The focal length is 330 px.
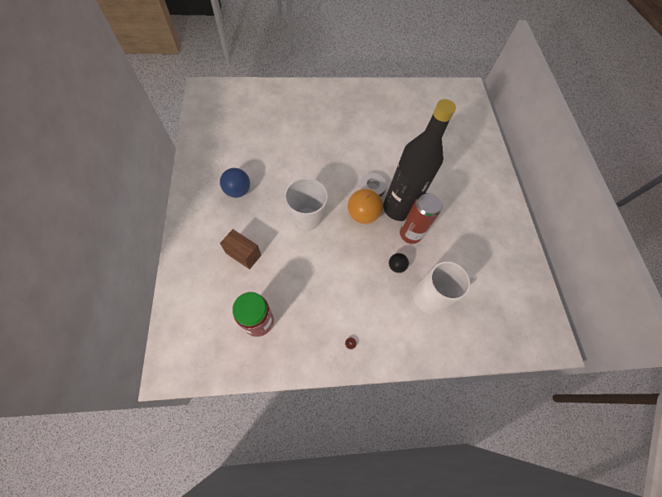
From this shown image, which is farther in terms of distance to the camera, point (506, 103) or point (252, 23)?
point (252, 23)

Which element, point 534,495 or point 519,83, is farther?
point 519,83

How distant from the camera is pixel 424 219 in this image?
0.643 metres

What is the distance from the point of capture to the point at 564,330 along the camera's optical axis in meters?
0.689

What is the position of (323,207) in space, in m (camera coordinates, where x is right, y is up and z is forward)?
(-0.016, 0.082, 0.662)

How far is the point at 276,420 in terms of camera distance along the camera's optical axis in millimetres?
1202

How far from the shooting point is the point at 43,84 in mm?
580

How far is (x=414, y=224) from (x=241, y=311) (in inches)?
14.79

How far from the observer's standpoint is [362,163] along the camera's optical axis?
0.835 meters

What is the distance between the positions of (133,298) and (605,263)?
106.5cm

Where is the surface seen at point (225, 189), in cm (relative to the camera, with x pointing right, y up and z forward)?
(-23.2, 13.0, 72.7)

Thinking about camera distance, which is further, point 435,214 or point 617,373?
point 617,373

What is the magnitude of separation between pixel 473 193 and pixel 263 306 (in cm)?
58.2

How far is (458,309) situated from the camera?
0.694 meters

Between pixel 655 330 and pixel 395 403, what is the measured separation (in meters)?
0.882

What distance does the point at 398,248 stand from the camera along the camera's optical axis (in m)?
0.744

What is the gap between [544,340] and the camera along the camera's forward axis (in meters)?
0.678
